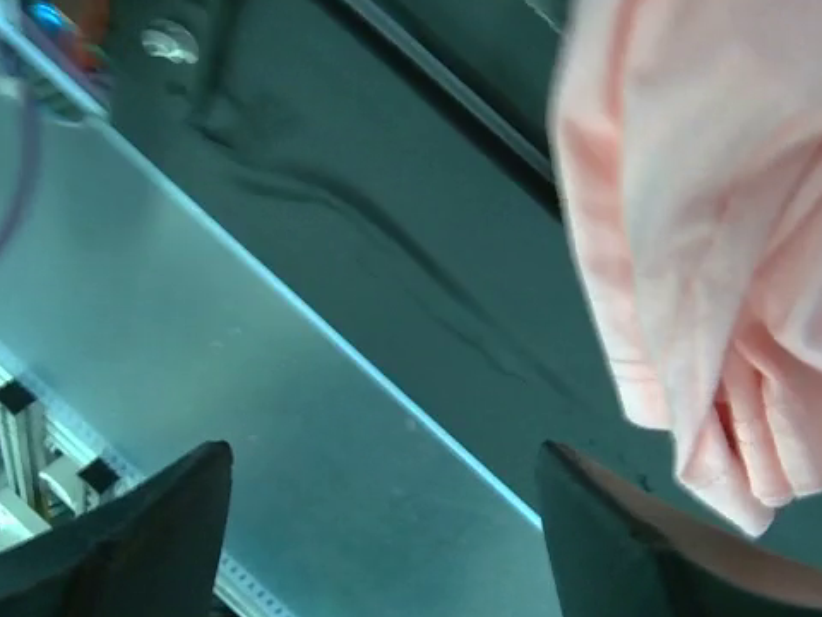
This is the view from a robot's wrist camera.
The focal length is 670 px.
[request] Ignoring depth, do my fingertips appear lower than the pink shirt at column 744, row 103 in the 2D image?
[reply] yes
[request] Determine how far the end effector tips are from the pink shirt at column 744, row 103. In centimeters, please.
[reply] 11.3 cm
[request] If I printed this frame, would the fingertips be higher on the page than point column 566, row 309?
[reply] no
